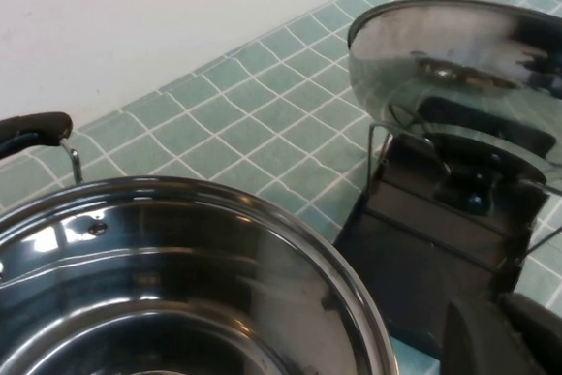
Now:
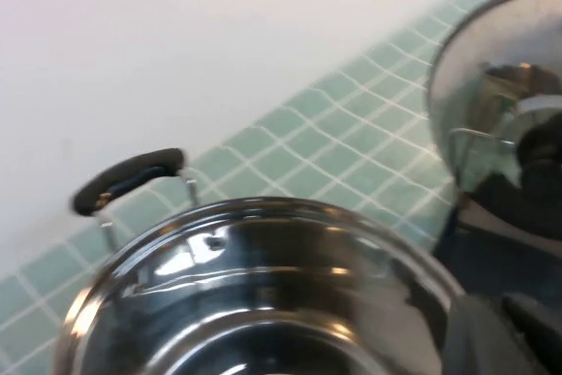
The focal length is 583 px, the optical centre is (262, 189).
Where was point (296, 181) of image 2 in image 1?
[201, 156]
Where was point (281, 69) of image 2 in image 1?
[193, 30]
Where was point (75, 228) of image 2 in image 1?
out of view
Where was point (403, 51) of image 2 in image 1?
[325, 27]
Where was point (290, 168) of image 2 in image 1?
[196, 141]
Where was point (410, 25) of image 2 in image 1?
[334, 0]
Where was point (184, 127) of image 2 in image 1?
[76, 84]
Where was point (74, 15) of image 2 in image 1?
out of view
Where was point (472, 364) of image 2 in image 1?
on the gripper
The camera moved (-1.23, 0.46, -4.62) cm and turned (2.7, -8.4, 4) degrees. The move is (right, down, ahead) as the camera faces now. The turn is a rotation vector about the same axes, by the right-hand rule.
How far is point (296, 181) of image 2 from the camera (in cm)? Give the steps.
Same point in image 1: (201, 156)
Lens distortion: small
Without the rotation = (201, 156) rotated by (-2.7, 8.4, -4) degrees = (285, 185)
Parallax in x = 285 - 296 = -11 px
Pixels from centre = 285 - 262 = 23 px
Depth = (focal length × move right - pixels from centre × move ahead) / parallax = (583 × (-1.23) - 23 × (-4.62)) / (-11) = (-717.09 - (-106.26)) / (-11) = -610.83 / (-11) = 55.5 cm
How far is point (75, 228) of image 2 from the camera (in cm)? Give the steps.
Same point in image 1: out of view, so can't triangulate
Estimated depth ≈ 53.8 cm
